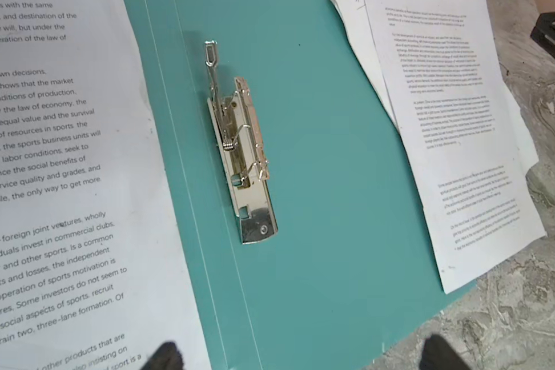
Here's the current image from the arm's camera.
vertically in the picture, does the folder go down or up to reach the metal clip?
up

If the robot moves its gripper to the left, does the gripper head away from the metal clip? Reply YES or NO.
NO

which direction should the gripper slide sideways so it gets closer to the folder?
right

